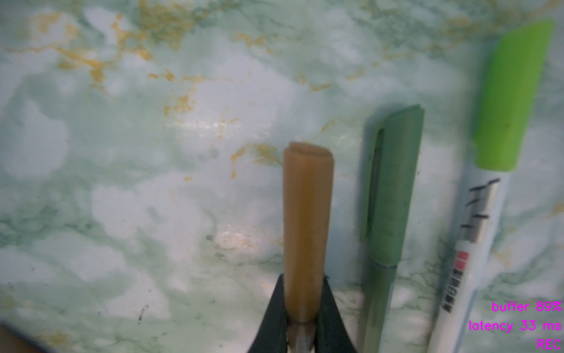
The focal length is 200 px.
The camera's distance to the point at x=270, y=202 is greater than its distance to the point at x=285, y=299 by 2 cm.
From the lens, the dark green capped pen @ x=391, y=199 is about 7 cm away.
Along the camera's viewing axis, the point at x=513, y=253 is 9 cm out.
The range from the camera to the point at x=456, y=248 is 8 cm.
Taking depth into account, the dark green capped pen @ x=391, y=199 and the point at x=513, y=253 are 7 cm apart.
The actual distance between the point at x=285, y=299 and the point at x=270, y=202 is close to 4 cm.
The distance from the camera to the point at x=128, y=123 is 8 cm.
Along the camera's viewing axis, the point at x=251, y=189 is 9 cm out.
